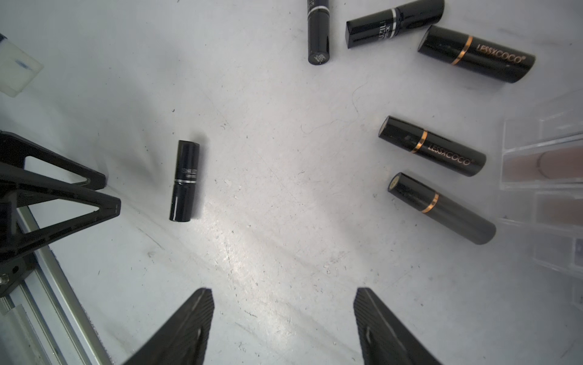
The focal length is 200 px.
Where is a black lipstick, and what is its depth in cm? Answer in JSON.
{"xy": [436, 206], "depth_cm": 16.3}
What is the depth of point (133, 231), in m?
0.23
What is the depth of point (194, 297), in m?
0.08
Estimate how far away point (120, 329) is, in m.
0.23
